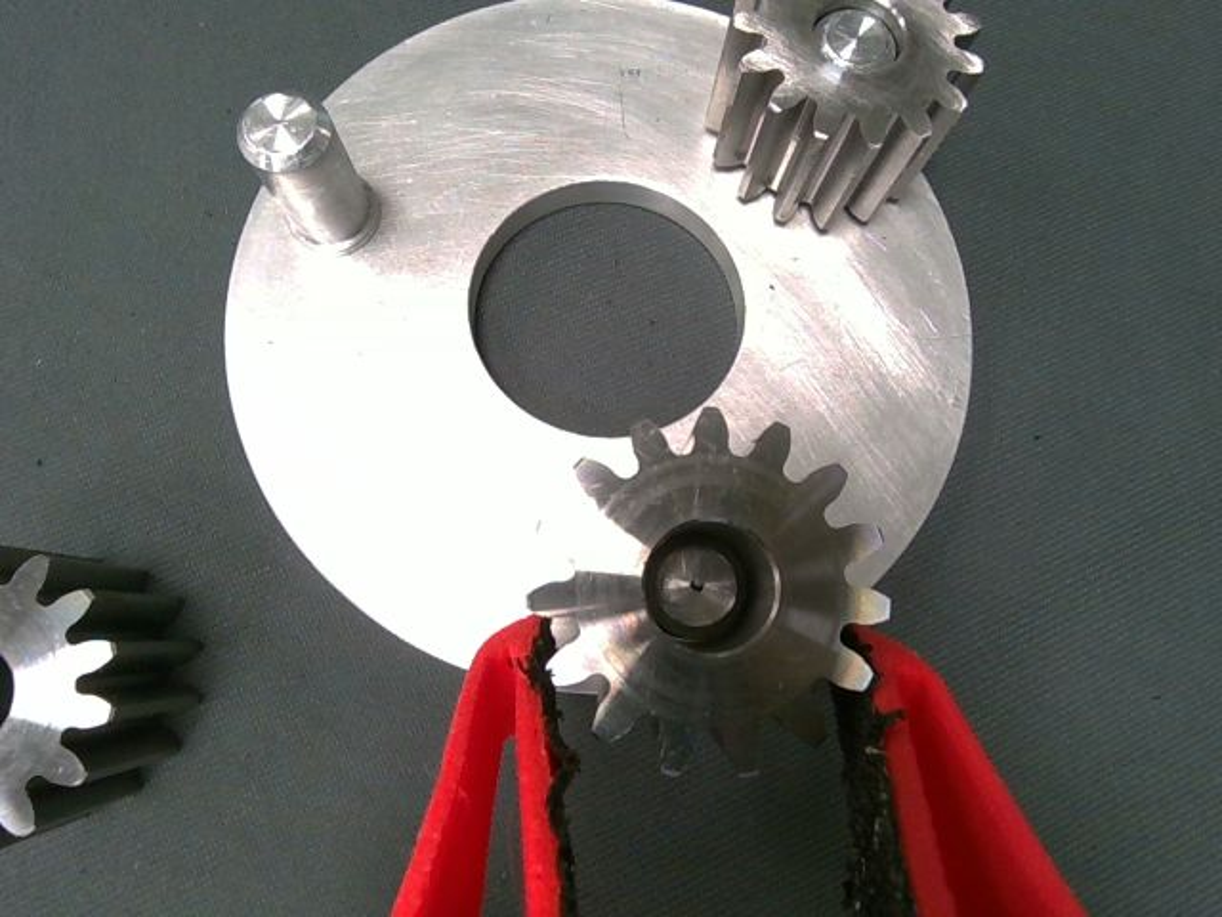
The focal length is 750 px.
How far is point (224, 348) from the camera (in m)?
0.138
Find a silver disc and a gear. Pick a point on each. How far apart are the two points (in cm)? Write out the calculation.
Silver disc: pixel (413, 482), depth ≈ 12.8 cm
Gear: pixel (837, 96), depth ≈ 11.8 cm
Gap across the image ≈ 9.4 cm
Depth gap = 12.8 − 11.8 = 1.0 cm
Total distance = √(gap across the image² + depth gap²) = √(9.4² + 1.0²) = 9.5 cm
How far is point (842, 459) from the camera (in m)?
0.133
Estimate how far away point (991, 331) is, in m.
0.147
